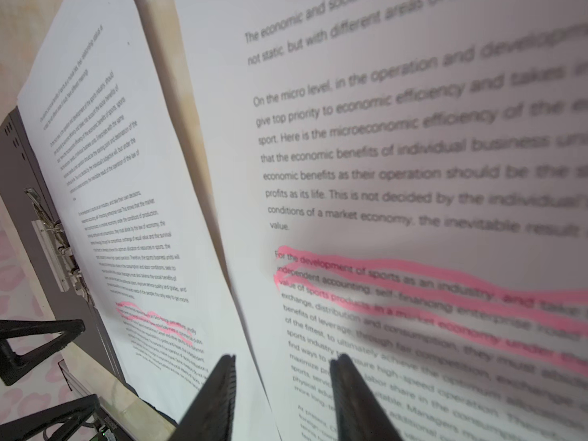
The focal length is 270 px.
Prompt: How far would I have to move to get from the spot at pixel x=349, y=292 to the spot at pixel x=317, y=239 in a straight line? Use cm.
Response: Estimated: 2.2 cm.

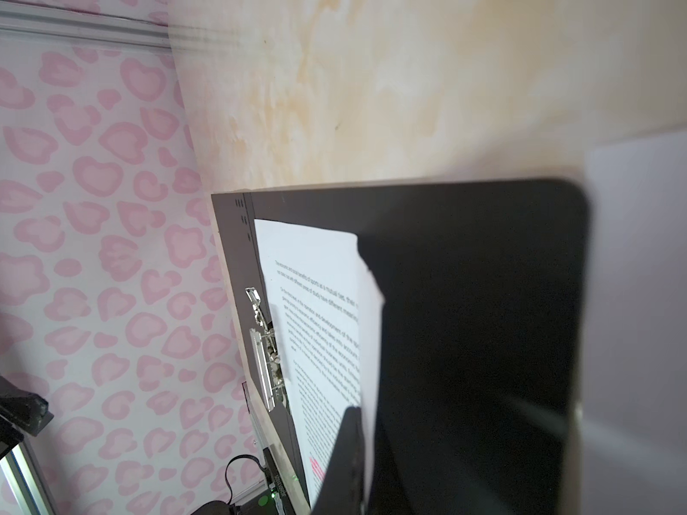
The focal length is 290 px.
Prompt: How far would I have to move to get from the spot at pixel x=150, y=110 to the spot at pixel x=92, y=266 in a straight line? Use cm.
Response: Estimated: 30.8 cm.

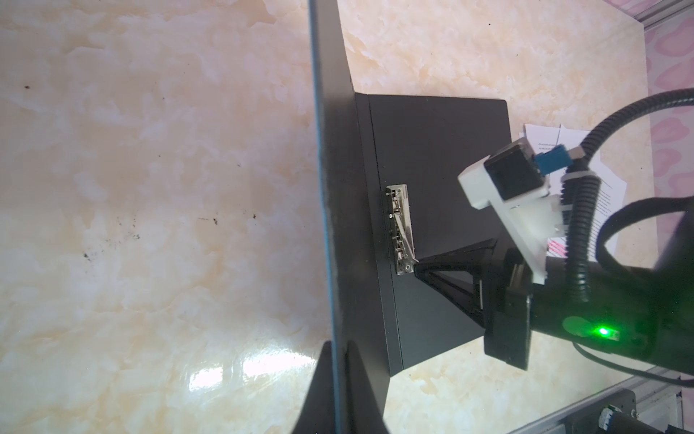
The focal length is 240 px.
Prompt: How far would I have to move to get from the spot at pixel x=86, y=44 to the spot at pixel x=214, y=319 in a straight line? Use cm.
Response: Estimated: 23.8 cm.

